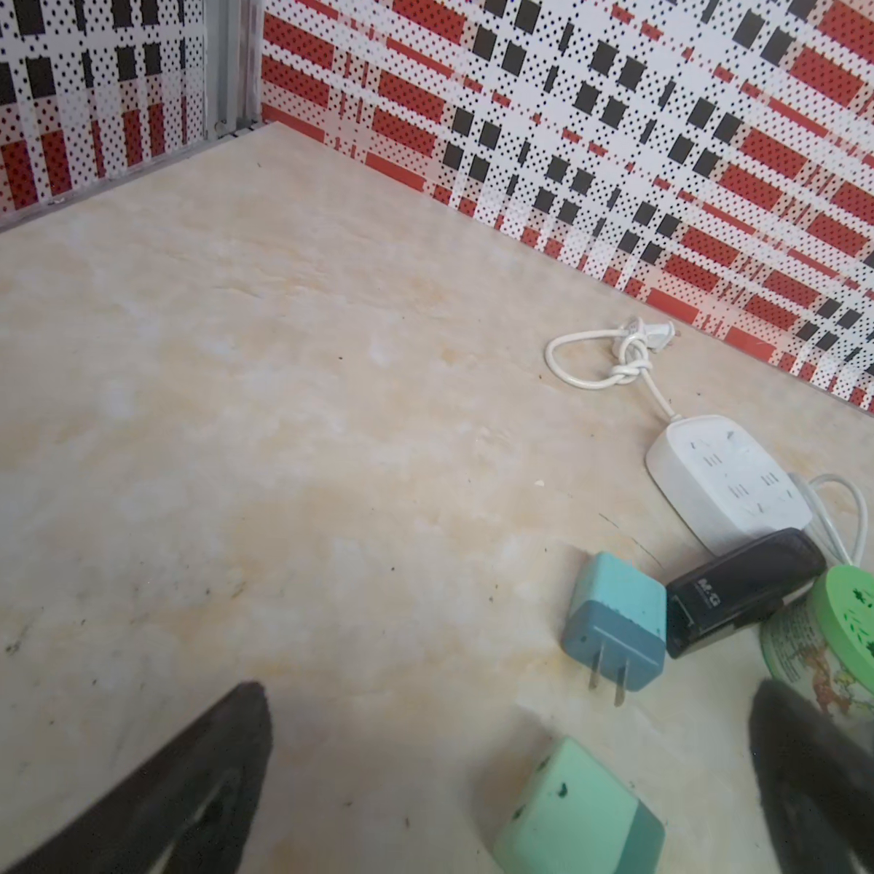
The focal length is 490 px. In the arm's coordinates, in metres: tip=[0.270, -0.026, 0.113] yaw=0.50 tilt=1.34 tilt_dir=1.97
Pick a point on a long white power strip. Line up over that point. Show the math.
Long white power strip: at (728, 489)
Spot straight below the gripper: (383, 847)
Error right in the picture ≈ 0.186 m
Error up in the picture ≈ 0.178 m
Picture right, in the arm's axes = (cos(yaw), sin(yaw)) = (cos(0.50), sin(0.50)) = (0.878, 0.479)
Picture up, in the arm's axes = (-sin(yaw), cos(yaw)) = (-0.479, 0.878)
Move = error right × picture right + error up × picture up = 0.186 × (0.878, 0.479) + 0.178 × (-0.479, 0.878) = (0.078, 0.245) m
Goal = tip + move = (0.270, -0.026) + (0.078, 0.245) = (0.348, 0.219) m
Distance to move = √(0.078² + 0.245²) = 0.257 m
Lined up already (within 0.02 m)? 0.257 ≥ 0.02, so no
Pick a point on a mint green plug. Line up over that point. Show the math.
Mint green plug: at (583, 827)
Spot straight below the gripper: (383, 847)
Error right in the picture ≈ 0.060 m
Error up in the picture ≈ 0.004 m
Picture right, in the arm's axes = (cos(yaw), sin(yaw)) = (cos(0.50), sin(0.50)) = (0.878, 0.479)
Picture up, in the arm's axes = (-sin(yaw), cos(yaw)) = (-0.479, 0.878)
Move = error right × picture right + error up × picture up = 0.060 × (0.878, 0.479) + 0.004 × (-0.479, 0.878) = (0.051, 0.032) m
Goal = tip + move = (0.270, -0.026) + (0.051, 0.032) = (0.321, 0.006) m
Distance to move = √(0.051² + 0.032²) = 0.060 m
Lined up already (within 0.02 m)? 0.060 ≥ 0.02, so no
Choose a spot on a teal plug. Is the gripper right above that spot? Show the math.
Teal plug: at (617, 617)
Spot straight below the gripper: (383, 847)
Error right in the picture ≈ 0.087 m
Error up in the picture ≈ 0.078 m
Picture right, in the arm's axes = (cos(yaw), sin(yaw)) = (cos(0.50), sin(0.50)) = (0.878, 0.479)
Picture up, in the arm's axes = (-sin(yaw), cos(yaw)) = (-0.479, 0.878)
Move = error right × picture right + error up × picture up = 0.087 × (0.878, 0.479) + 0.078 × (-0.479, 0.878) = (0.039, 0.110) m
Goal = tip + move = (0.270, -0.026) + (0.039, 0.110) = (0.309, 0.084) m
Distance to move = √(0.039² + 0.110²) = 0.117 m
Lined up (within 0.02 m)? 0.117 ≥ 0.02, so no
